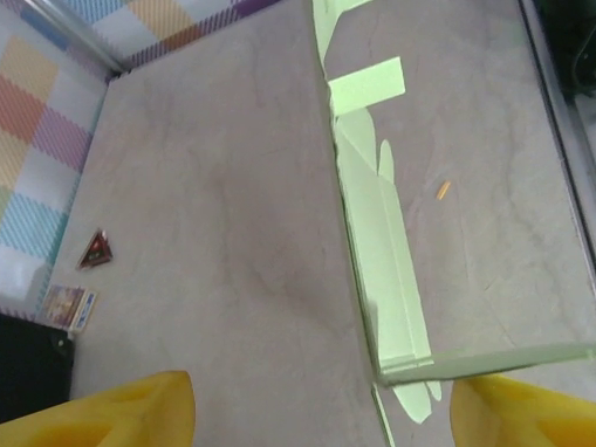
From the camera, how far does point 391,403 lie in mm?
384

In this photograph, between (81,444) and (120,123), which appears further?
(120,123)

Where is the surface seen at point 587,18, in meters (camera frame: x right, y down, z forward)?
(0.271, -0.193, 0.415)

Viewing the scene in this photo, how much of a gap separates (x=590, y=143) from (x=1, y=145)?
79.6cm

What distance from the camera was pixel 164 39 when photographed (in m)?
0.903

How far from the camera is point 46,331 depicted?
57.4 cm

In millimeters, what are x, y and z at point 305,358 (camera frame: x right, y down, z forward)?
(7, 130, 442)

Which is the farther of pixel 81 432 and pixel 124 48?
pixel 124 48

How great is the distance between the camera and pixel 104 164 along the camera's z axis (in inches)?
30.72

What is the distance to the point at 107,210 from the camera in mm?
718

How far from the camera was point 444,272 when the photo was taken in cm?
40.8

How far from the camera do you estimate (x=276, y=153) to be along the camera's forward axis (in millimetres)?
584

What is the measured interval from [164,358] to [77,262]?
0.259m

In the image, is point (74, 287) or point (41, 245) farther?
point (41, 245)

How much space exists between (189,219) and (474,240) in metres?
0.367

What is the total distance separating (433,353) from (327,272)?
137mm

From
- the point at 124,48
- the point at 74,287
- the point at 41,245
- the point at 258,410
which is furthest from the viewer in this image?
the point at 124,48

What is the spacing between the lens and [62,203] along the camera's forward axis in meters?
0.797

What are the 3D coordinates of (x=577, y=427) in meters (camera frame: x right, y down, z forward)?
(0.044, 0.032, 0.069)

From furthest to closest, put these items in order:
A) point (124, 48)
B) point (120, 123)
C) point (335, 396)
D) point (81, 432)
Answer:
point (124, 48) > point (120, 123) > point (335, 396) > point (81, 432)

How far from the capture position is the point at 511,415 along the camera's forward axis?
0.069m

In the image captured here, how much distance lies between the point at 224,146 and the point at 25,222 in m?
0.353

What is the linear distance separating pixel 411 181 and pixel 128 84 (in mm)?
623
